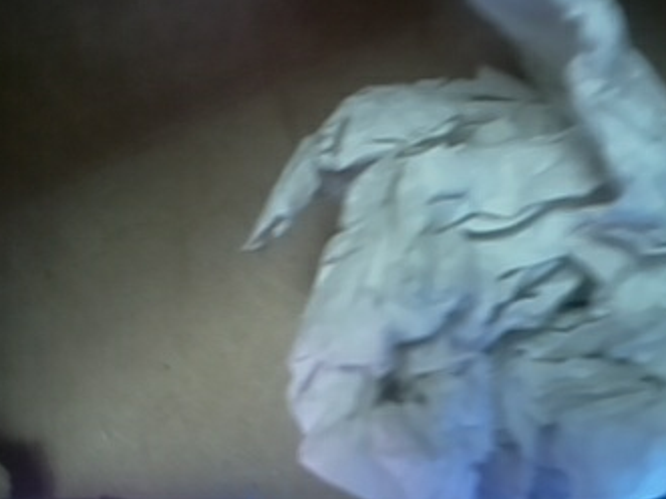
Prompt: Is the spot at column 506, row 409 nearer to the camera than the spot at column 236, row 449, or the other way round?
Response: the spot at column 506, row 409

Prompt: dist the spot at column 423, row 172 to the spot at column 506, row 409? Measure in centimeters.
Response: 2.4 cm

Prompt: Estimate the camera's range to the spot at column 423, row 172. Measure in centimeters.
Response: 6.1 cm

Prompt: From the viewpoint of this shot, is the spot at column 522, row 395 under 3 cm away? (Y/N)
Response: N

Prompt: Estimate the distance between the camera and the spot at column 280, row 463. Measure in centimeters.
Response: 8.4 cm

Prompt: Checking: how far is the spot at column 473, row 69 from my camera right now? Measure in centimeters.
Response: 9.1 cm

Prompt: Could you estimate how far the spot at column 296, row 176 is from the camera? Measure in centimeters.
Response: 7.3 cm

